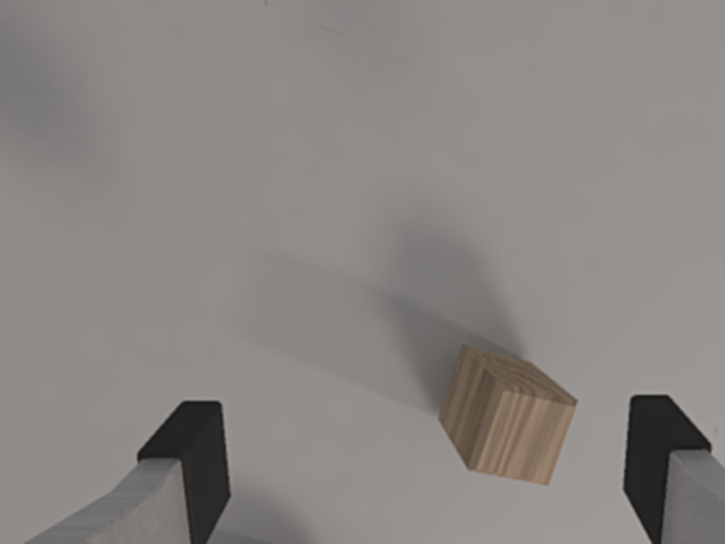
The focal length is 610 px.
> Tell me the sideways offset of the block at (506, 416) relative to the end effector. Round it.
right 2cm
> Is point (482, 192) less than 21cm away from the gripper tips or not?
(A) No
(B) Yes
(B) Yes
> From the wrist cam's point of view, where is point (526, 120) relative to the gripper's aim, horizontally and vertically?
(A) left 3cm / down 6cm
(B) right 3cm / up 6cm
(C) left 3cm / up 6cm
(D) right 3cm / down 6cm
(B) right 3cm / up 6cm
> Does point (691, 310) appear on the right-hand side relative to the gripper?
(A) Yes
(B) No
(A) Yes
> Checking: how far is the block at (506, 416) from my camera right now?
(A) 8cm
(B) 15cm
(B) 15cm
> Report the depth value at point (526, 120).
(A) 18cm
(B) 32cm
(C) 6cm
(D) 10cm
(A) 18cm
